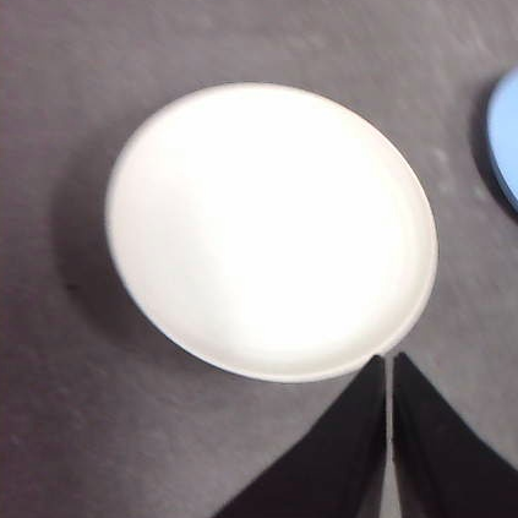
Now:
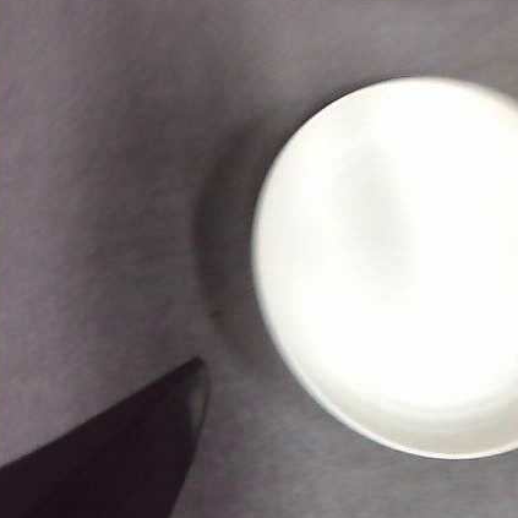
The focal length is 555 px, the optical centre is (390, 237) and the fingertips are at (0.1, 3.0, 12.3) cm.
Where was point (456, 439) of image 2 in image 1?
[310, 364]
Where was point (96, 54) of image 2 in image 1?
out of view
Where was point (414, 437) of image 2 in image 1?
[271, 367]
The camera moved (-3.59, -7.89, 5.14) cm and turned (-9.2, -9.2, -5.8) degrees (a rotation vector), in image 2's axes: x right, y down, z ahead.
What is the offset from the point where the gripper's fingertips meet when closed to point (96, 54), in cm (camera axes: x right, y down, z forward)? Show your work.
Same point in image 1: out of view, so can't triangulate
Depth ≈ 29.6 cm
Right of the camera = (x − centre x) × depth / focal length = (96 − 390) × 29.6 / 555 = -15.7 cm
Down from the camera = (y − centre y) × depth / focal length = (54 − 237) × 29.6 / 555 = -9.8 cm
From the fingertips = (right, down, depth) − fingertips = (-15.7, -9.8, 29.6) − (0.1, 3.0, 12.3) = (-15.8, -12.8, 17.3) cm
Would the fingertips close on that exact spot? no
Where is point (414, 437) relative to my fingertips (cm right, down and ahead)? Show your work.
Same point in image 1: (271, 367)
Lens distortion: small
Corrected for the turn = (271, 367) rotated by (9.2, 9.2, 5.8) degrees = (356, 266)
Disparity in y = 266 − 437 = -171 px
Pixels from centre = 266 − 237 = 29 px
Depth = (focal length × move down − pixels from centre × move ahead) / disparity = (555 × (-7.89) − 29 × 5.14) / (-171) = (-4378.95 − 149.06) / (-171) = -4528.01 / (-171) = 26.5 cm
Right of the camera = (x − centre x) × depth / focal length = (414 − 390) × 26.5 / 555 = 1.1 cm
Down from the camera = (y − centre y) × depth / focal length = (437 − 237) × 26.5 / 555 = 9.5 cm
From the fingertips = (right, down, depth) − fingertips = (1.1, 9.5, 26.5) − (0.1, 3.0, 12.3) = (1.0, 6.5, 14.2) cm
Would the fingertips close on that exact spot? no
